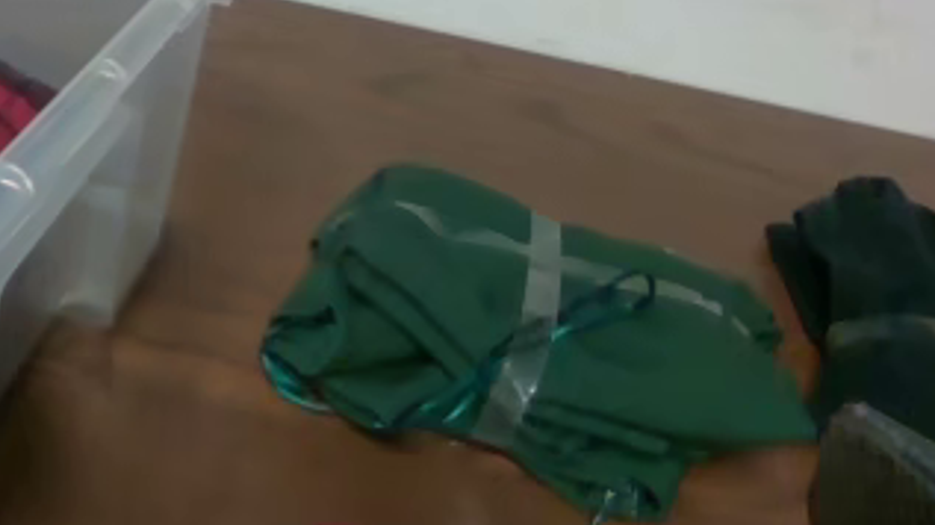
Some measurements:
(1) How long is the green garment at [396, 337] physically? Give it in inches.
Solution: 6.4 in.
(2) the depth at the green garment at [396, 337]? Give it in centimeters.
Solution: 31.5 cm.
